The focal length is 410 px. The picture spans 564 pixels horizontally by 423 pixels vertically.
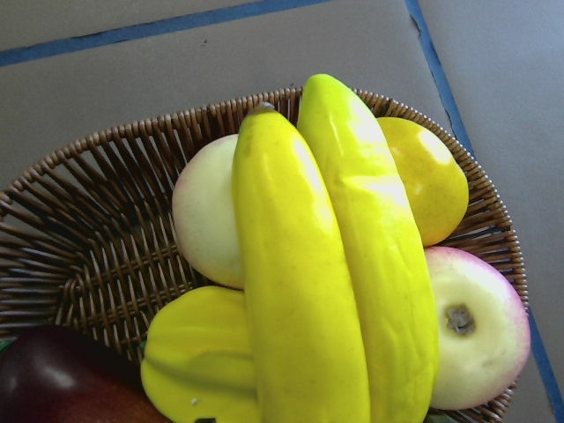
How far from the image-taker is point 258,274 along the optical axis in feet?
0.485

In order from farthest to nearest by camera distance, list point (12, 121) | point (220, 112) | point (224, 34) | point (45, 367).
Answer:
point (224, 34) > point (12, 121) > point (220, 112) > point (45, 367)

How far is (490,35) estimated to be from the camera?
0.313 m

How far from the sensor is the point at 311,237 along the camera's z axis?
0.146 metres

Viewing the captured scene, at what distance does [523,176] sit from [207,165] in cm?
23.8

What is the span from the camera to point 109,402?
7.09 inches

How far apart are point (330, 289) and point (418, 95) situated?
0.205 metres

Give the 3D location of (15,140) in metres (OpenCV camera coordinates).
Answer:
(-0.164, -0.043, 0.249)

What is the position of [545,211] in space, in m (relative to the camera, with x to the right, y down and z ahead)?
(0.192, 0.001, 0.299)

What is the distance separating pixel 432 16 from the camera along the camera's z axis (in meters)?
0.308

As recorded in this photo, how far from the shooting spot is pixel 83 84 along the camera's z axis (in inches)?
10.24

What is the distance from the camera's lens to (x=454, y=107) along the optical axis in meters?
0.300

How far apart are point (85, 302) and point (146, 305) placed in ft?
0.111

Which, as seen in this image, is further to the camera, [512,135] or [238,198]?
[512,135]

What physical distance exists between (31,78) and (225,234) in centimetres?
17.8

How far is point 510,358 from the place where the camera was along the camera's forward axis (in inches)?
7.30

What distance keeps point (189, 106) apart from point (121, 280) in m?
0.119

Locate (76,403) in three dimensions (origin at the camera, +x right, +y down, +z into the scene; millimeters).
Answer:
(-90, 84, 177)

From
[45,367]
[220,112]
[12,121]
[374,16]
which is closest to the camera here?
[45,367]

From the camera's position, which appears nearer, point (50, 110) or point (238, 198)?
point (238, 198)

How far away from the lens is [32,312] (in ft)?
0.724

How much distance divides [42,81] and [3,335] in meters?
0.153

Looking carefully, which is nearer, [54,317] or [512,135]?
[54,317]
